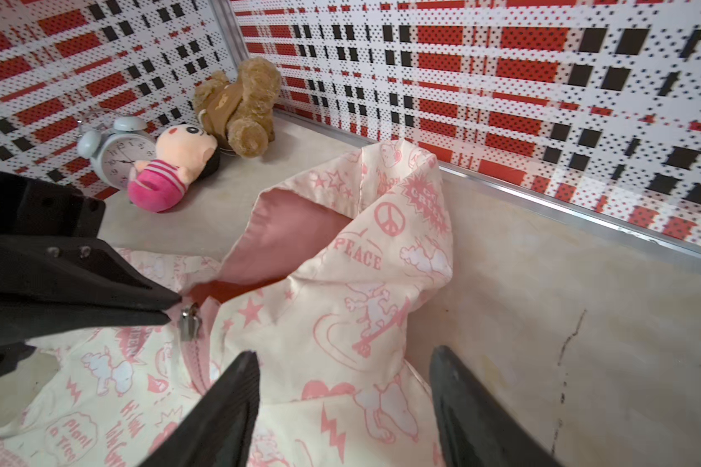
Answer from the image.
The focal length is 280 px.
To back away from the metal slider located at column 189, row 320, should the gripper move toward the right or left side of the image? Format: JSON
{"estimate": "right"}

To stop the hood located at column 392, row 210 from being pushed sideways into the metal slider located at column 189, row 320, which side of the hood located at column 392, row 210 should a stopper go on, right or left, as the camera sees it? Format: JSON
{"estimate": "left"}

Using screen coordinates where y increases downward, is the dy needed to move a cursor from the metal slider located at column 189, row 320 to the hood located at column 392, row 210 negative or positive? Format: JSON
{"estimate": "negative"}

